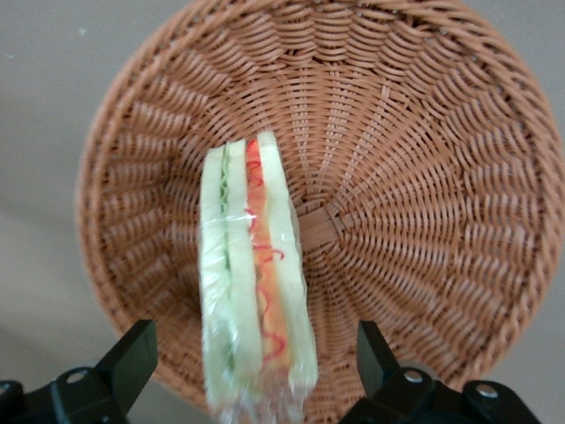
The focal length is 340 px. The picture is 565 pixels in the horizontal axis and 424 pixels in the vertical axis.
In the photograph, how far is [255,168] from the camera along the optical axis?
0.190 metres

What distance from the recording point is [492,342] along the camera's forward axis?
0.223m

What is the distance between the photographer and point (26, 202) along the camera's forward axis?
26.7 centimetres

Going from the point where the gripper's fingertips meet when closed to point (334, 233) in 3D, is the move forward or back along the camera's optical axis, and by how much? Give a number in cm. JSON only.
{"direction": "forward", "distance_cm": 8.3}

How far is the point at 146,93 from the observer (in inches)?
7.71

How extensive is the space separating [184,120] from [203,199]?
0.075 meters

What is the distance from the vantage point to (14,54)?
0.243 meters

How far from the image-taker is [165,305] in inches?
9.93

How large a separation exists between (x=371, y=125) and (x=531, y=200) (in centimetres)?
10.8

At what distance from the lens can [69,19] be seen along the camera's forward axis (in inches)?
9.30

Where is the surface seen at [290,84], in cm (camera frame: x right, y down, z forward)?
(0.3, -8.9, 23.0)

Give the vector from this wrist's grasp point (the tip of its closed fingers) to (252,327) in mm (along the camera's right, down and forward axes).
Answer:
(-2, -4, -12)

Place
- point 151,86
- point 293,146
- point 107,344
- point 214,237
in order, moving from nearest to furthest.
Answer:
point 214,237 → point 151,86 → point 293,146 → point 107,344

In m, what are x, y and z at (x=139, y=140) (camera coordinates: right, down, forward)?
(-0.090, -0.047, 0.213)

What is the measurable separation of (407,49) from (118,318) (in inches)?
9.69

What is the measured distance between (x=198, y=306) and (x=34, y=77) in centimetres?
20.6

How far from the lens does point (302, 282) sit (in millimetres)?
165

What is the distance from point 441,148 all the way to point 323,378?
0.191 m

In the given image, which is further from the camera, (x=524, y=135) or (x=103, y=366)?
(x=524, y=135)

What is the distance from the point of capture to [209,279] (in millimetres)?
161

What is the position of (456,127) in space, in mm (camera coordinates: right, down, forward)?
(113, -59, 224)

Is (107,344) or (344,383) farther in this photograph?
(107,344)

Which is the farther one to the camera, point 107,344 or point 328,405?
point 107,344

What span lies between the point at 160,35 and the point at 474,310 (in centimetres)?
26.2

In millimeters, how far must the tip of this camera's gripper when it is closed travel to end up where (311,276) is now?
97

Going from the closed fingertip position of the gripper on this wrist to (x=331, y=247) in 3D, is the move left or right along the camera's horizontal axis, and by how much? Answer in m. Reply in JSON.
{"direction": "right", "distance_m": 0.046}

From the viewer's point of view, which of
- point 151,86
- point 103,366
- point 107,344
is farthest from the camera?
point 107,344
